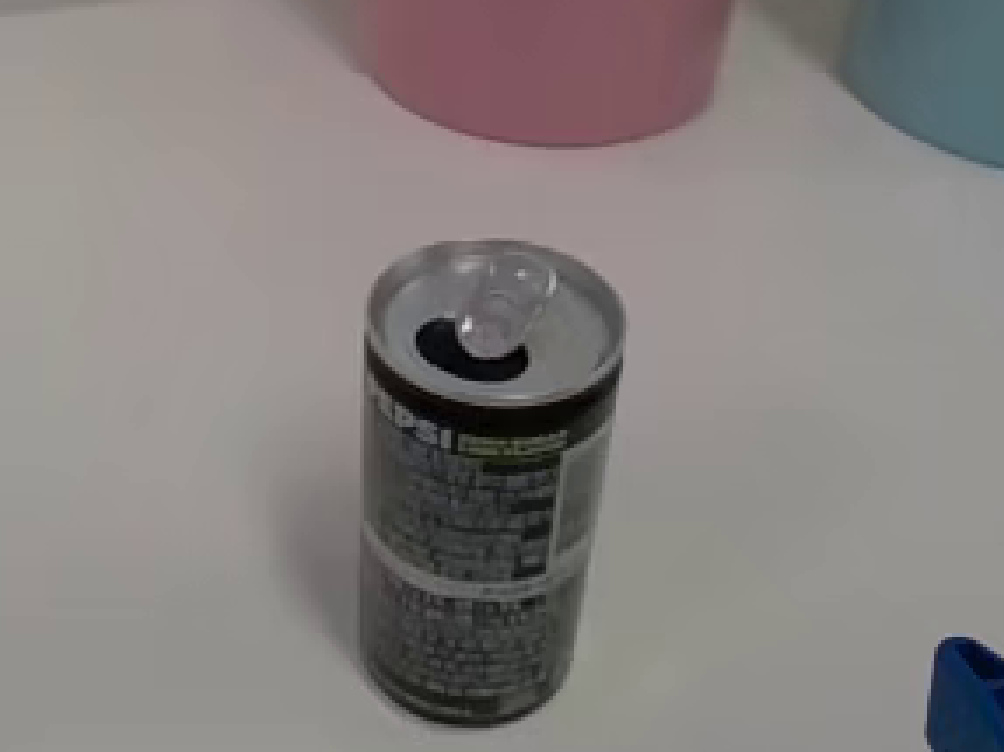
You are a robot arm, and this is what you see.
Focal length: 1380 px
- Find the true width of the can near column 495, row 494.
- 5 cm
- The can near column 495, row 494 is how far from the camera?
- 27 cm
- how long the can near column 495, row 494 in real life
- 11 cm
